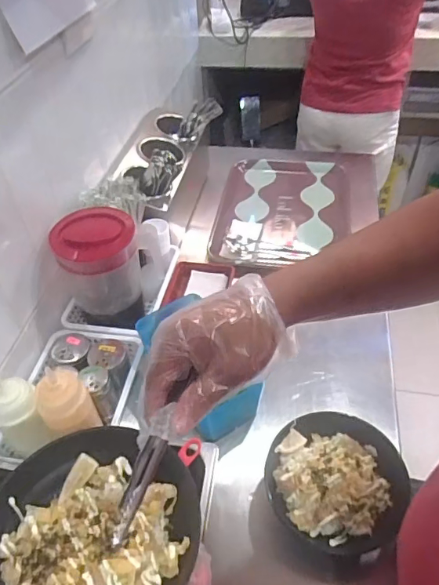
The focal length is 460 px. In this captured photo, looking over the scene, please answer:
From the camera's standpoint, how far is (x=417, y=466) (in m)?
1.575

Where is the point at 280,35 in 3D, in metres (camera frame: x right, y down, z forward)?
(0.213, -0.899, 1.622)

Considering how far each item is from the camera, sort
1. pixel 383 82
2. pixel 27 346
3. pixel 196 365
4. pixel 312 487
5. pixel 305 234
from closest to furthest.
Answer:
pixel 196 365
pixel 312 487
pixel 27 346
pixel 305 234
pixel 383 82

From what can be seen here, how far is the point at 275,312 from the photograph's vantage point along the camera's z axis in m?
0.364

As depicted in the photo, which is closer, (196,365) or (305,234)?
(196,365)

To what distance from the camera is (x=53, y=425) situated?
60.5 centimetres

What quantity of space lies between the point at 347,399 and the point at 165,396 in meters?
1.080

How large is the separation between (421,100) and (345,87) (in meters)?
0.497

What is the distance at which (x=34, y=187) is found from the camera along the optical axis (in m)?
0.835

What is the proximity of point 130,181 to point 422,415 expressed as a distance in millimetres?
1338

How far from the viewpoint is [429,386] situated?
1.638 metres

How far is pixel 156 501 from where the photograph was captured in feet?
1.335

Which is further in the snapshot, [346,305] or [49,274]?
[49,274]

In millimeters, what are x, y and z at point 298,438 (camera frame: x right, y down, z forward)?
(111, 206, 653)

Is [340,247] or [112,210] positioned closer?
[340,247]

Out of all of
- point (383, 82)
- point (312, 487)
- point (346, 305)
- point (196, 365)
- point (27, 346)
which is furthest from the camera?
point (383, 82)

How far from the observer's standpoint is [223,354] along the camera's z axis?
0.341m

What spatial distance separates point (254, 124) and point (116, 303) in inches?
53.88

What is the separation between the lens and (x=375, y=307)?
0.426 meters

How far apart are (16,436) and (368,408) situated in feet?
3.214

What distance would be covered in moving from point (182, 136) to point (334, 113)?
0.607m

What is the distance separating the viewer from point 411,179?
81.97 inches

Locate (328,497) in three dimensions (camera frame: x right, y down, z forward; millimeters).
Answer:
(140, 262, 591)
